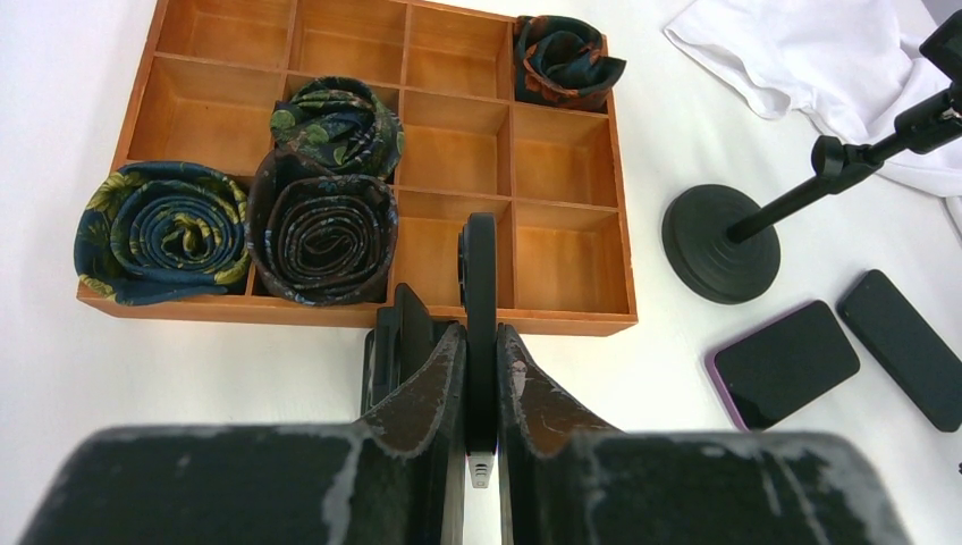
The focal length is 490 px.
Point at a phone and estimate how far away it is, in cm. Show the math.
Position in the image: (793, 360)
Endpoints: (761, 328), (804, 404)
Apparent size = √((804 - 761)² + (404 - 328)²) = 87 px
Actual size ≈ 7.0 cm
Distance from the camera = focal length · actual size / apparent size = 490 · 7.0 / 87 = 39.4 cm
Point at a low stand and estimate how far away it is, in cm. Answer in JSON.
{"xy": [719, 237], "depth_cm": 42.3}
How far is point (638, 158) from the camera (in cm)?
45.3
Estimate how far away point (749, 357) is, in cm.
40.2
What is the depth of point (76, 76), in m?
0.357
